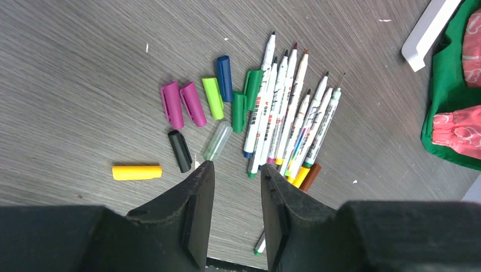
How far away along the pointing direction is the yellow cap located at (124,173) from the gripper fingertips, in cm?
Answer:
3.0cm
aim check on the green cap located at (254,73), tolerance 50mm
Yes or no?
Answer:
yes
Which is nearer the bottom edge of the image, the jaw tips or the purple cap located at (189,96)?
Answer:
the jaw tips
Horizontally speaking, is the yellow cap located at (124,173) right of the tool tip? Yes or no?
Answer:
no
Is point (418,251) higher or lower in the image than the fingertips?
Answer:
lower
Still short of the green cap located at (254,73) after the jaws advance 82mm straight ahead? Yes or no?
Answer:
yes
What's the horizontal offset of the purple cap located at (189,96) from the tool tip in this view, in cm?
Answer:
4.1cm to the left
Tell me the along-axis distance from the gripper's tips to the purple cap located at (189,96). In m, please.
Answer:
0.082m
